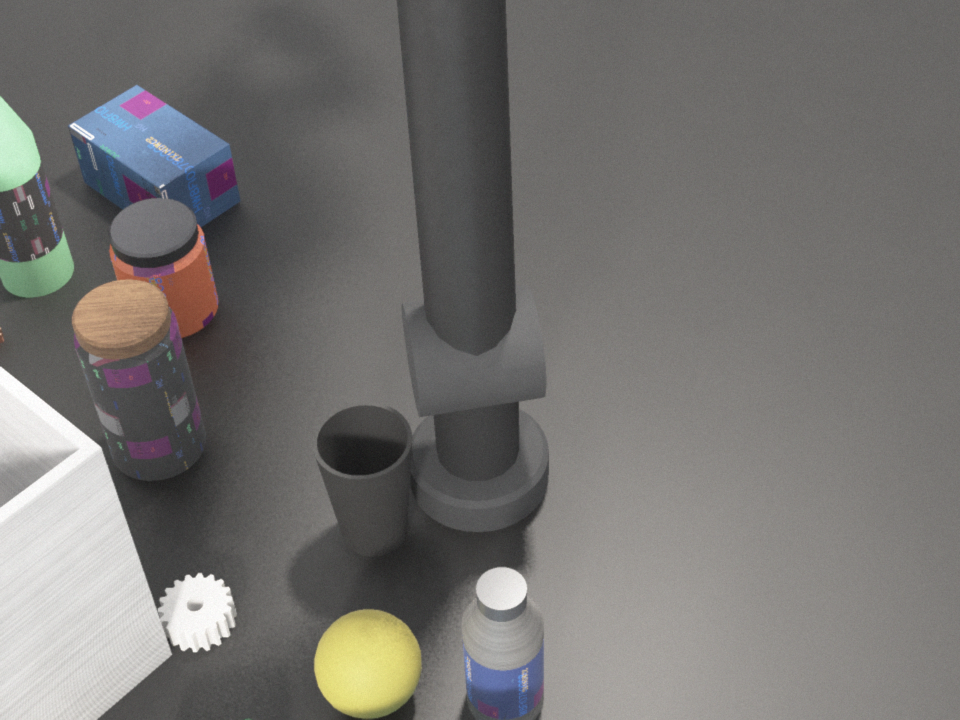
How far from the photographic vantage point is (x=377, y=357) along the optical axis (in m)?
1.19

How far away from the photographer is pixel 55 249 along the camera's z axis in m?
1.23

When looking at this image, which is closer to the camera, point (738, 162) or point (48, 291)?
point (48, 291)

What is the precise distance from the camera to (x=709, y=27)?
57.92 inches

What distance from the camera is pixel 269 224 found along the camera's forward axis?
1.30 meters

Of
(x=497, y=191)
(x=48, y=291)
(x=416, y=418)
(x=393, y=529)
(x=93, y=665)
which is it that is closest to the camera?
(x=497, y=191)

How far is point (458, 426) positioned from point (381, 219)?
0.33 m

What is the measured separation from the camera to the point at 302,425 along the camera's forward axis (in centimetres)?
114.2

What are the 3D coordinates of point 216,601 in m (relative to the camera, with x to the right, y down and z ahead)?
(-0.178, 0.163, 1.013)

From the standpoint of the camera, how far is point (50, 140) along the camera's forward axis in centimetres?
138.4

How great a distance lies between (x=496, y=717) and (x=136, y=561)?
0.807 ft

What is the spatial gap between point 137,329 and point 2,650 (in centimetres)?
24.0

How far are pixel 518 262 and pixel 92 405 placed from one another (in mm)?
364

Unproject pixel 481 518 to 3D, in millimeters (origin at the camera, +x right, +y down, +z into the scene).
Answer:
(1, 111, 1053)

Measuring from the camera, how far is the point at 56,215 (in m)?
1.22

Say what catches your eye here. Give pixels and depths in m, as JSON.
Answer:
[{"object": "bottle", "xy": [503, 649], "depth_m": 0.897}, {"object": "jar", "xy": [166, 258], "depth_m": 1.142}]

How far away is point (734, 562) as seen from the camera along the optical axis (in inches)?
41.16

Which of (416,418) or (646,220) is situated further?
(646,220)
